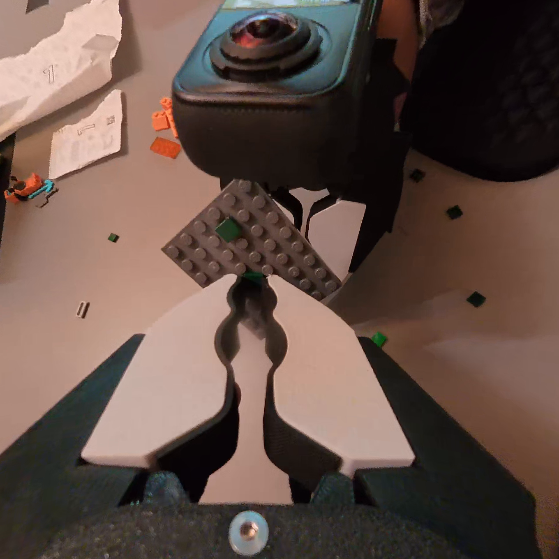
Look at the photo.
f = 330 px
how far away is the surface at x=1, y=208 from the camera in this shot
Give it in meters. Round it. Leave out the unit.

0.38

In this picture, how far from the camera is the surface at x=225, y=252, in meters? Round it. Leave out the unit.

0.14

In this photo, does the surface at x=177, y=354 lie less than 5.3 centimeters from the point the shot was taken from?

No.

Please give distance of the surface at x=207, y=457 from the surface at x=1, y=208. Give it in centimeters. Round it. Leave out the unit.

47

